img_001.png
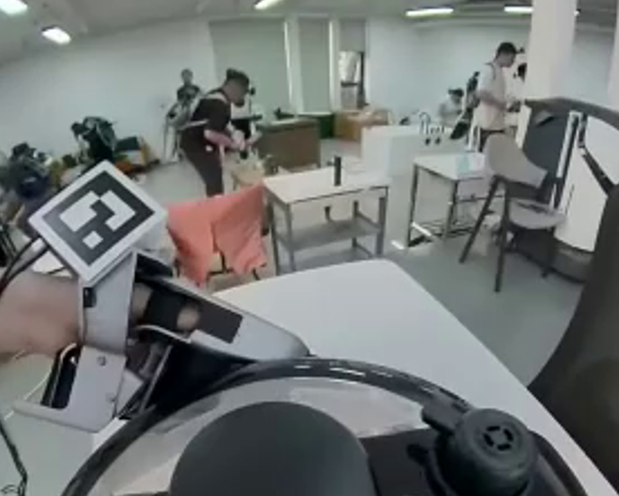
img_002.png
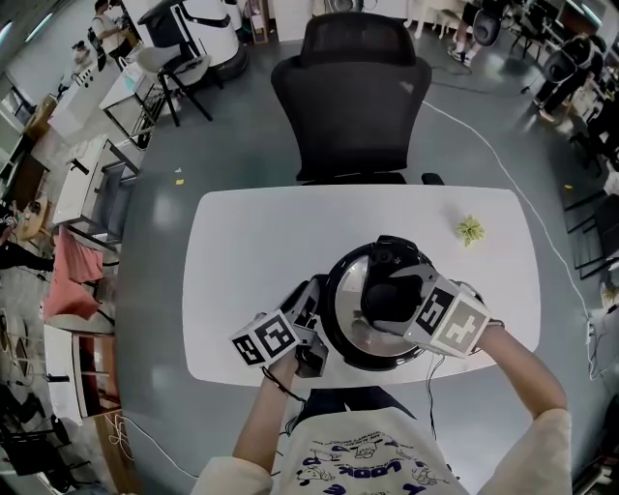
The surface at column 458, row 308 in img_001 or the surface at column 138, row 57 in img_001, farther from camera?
The surface at column 138, row 57 in img_001
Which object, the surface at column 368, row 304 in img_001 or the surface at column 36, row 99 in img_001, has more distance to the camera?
The surface at column 36, row 99 in img_001
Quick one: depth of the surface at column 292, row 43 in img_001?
6.09m
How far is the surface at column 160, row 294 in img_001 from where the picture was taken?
0.19m
